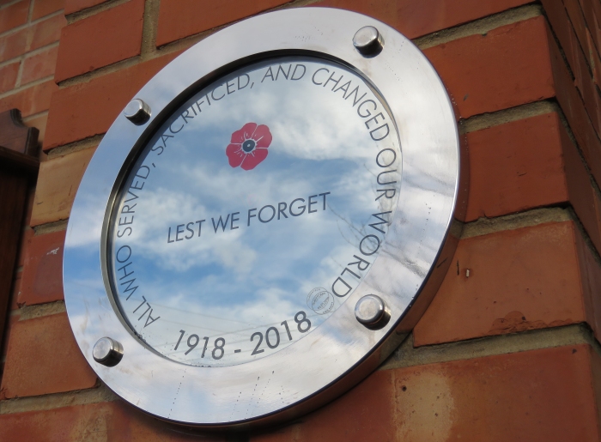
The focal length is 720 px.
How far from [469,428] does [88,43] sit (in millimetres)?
716

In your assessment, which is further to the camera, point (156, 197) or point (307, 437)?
point (156, 197)

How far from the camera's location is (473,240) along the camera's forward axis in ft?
2.08

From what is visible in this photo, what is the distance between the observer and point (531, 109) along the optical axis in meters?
0.66

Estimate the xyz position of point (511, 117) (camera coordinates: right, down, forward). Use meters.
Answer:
(0.19, -0.10, 0.66)

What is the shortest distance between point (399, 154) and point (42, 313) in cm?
47

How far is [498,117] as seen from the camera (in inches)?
26.3

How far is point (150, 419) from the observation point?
71 cm

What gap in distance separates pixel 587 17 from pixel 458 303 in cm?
56

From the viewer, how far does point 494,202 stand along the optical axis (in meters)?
0.64

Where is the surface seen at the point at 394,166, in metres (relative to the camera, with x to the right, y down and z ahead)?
(0.09, -0.05, 0.65)

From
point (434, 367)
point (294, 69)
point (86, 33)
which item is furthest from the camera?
point (86, 33)

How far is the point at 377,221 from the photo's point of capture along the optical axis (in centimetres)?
64

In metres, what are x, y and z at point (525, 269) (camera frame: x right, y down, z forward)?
(0.19, 0.04, 0.60)

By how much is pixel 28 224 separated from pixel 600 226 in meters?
0.83

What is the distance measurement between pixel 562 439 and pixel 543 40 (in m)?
0.36

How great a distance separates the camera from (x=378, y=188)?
25.8 inches

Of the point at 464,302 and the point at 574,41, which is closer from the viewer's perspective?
the point at 464,302

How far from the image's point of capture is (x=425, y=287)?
2.00 feet

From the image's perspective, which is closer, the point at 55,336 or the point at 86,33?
the point at 55,336

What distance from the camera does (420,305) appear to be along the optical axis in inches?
24.3

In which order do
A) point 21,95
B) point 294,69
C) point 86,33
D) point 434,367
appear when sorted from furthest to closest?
point 21,95 > point 86,33 > point 294,69 > point 434,367

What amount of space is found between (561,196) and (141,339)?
0.42 metres
